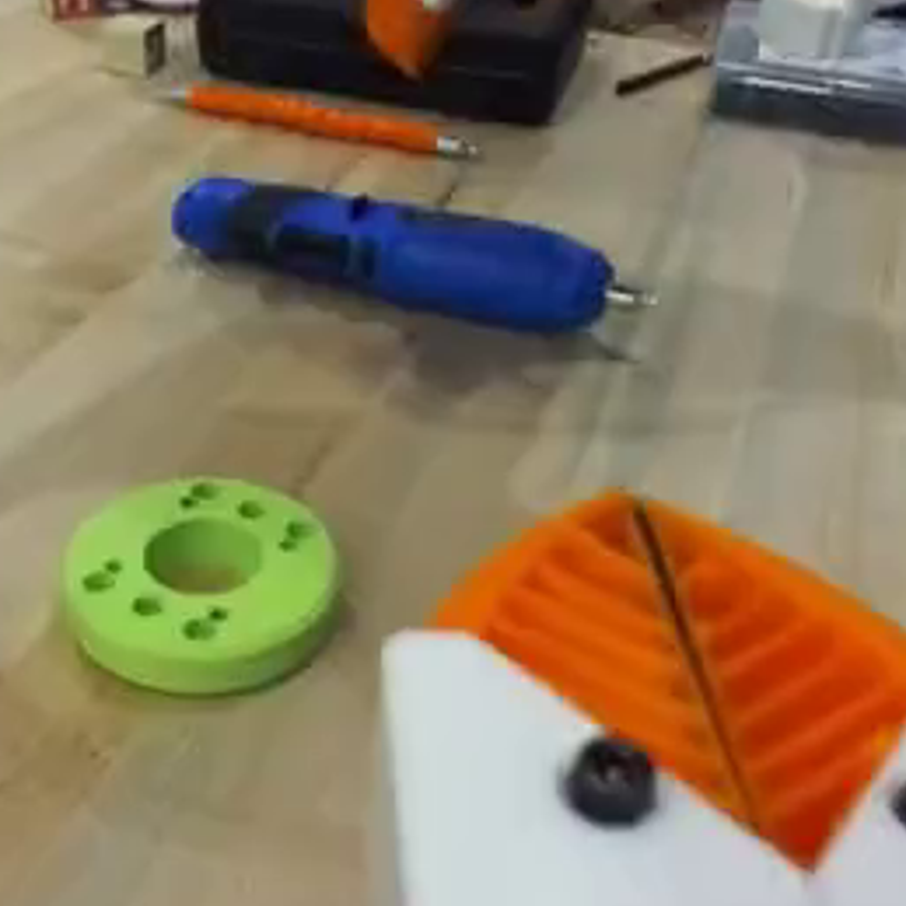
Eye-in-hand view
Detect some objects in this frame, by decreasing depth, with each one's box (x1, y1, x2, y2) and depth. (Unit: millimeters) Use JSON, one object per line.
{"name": "orange pen", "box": [168, 84, 479, 157], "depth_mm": 763}
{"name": "blue electric screwdriver", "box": [171, 178, 651, 332], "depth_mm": 549}
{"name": "green plastic ring", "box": [63, 476, 339, 696], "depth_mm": 421}

